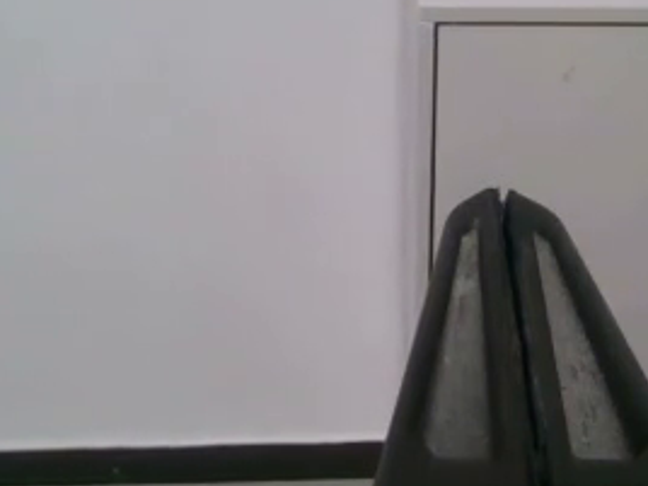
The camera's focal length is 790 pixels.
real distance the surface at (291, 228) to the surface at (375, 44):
0.189 metres
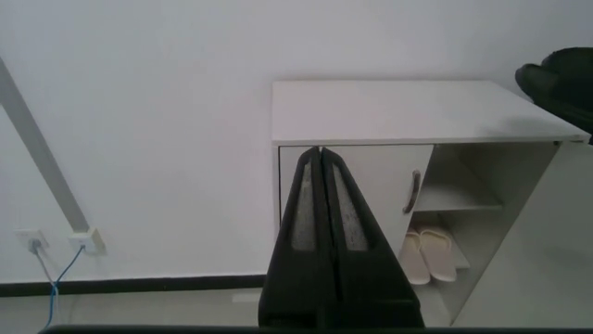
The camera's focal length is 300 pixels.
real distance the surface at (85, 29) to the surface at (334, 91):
0.415 metres
